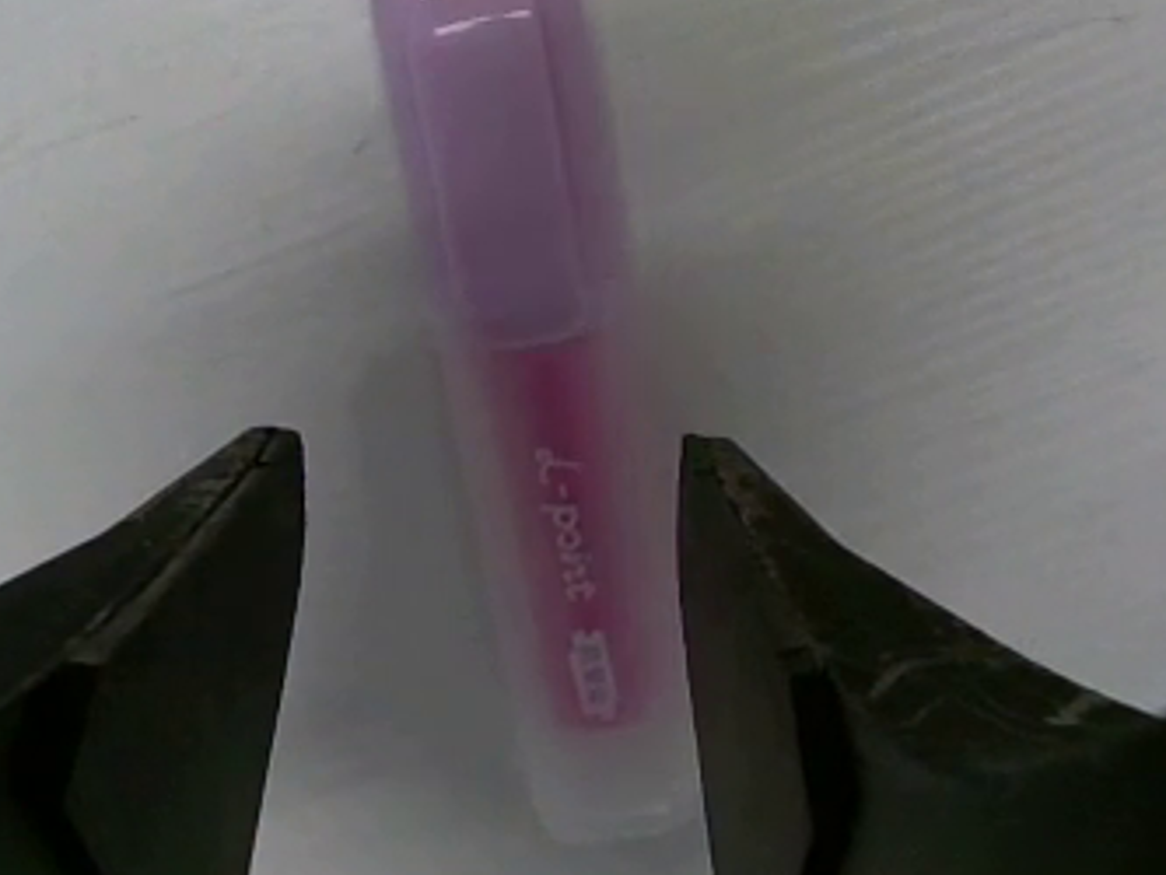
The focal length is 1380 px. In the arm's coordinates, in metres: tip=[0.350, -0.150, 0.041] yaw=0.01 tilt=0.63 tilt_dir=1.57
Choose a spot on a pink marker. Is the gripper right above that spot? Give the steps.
Pink marker: at (509, 264)
Spot straight below the gripper: (491, 409)
Offset right in the picture ≈ 0.002 m
Offset up in the picture ≈ 0.019 m
Picture right, in the arm's axes = (cos(yaw), sin(yaw)) = (cos(0.01), sin(0.01)) = (1.000, 0.010)
Picture up, in the arm's axes = (-sin(yaw), cos(yaw)) = (-0.010, 1.000)
Move = offset right · picture right + offset up · picture up = 0.002 · (1.000, 0.010) + 0.019 · (-0.010, 1.000) = (0.002, 0.019) m
Goal = tip + move = (0.350, -0.150) + (0.002, 0.019) = (0.352, -0.131) m
Length of the move = √(0.002² + 0.019²) = 0.019 m
Lined up (within 0.02 m)? 0.019 < 0.02, so yes
